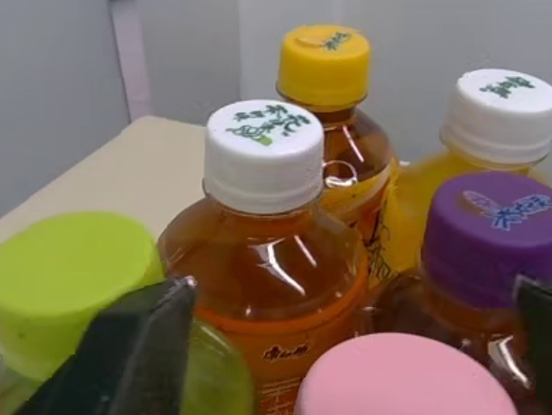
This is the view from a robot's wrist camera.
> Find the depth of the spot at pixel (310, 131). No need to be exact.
Roughly 0.15 meters
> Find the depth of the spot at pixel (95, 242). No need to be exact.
Roughly 0.11 meters
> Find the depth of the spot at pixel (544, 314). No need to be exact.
Roughly 0.09 meters
